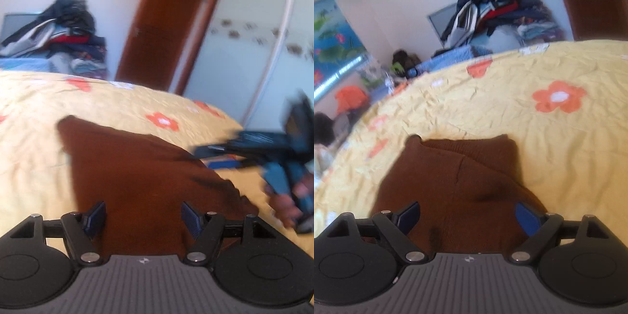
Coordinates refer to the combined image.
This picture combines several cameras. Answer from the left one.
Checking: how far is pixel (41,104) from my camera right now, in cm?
34.0
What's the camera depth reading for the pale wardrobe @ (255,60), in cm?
92.5
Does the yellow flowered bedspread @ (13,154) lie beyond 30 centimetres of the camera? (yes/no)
No.
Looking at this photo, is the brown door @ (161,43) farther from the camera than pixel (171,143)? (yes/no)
Yes.
